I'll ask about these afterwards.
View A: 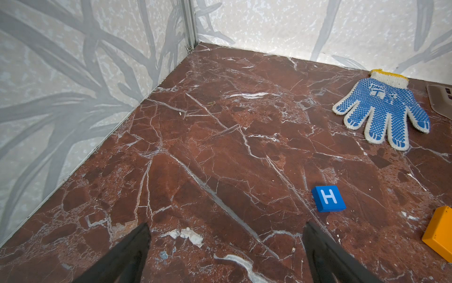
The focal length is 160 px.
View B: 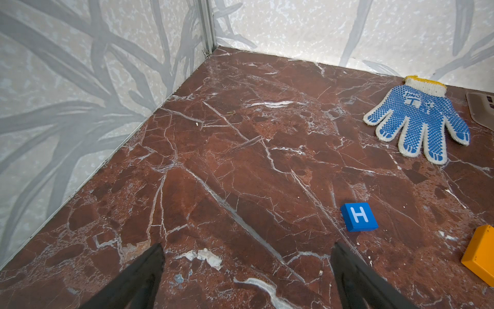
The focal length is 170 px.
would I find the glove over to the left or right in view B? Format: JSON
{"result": "right"}
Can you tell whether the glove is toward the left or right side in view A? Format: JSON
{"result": "right"}
